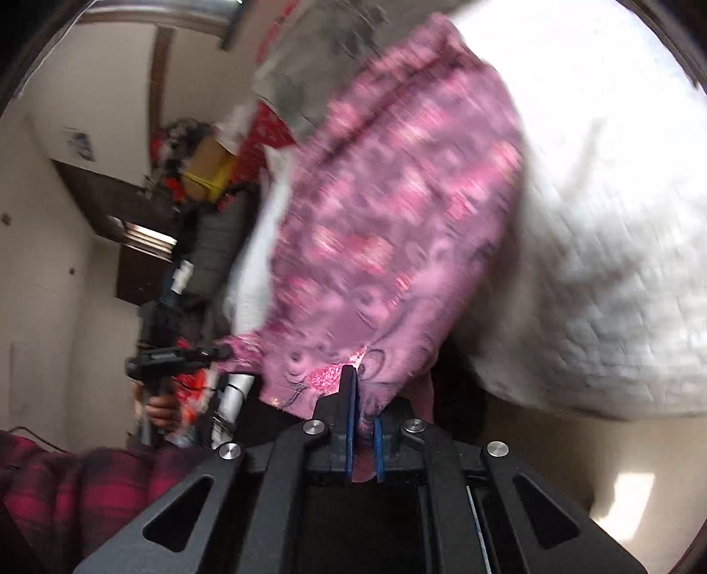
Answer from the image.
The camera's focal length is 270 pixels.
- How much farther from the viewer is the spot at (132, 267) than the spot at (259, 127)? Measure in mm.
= 2045
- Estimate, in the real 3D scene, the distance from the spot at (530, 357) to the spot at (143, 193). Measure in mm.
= 2006
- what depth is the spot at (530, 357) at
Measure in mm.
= 161
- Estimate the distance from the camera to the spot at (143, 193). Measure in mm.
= 1259
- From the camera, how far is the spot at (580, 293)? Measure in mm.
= 111
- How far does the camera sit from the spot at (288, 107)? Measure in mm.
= 554
